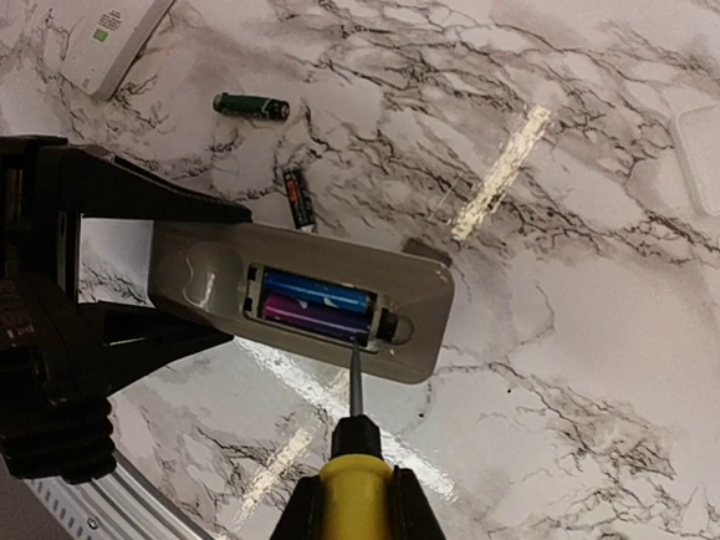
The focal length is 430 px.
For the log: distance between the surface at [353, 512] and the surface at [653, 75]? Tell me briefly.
Around 0.239 metres.
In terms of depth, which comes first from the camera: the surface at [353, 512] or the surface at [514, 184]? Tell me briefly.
The surface at [353, 512].
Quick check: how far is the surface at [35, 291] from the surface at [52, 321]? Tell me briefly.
They're about 0.018 metres apart.
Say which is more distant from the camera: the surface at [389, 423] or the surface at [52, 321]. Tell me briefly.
It would be the surface at [389, 423].
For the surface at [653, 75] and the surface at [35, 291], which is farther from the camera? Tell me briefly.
The surface at [653, 75] lies farther out.
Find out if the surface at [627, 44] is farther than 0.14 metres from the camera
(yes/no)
Yes
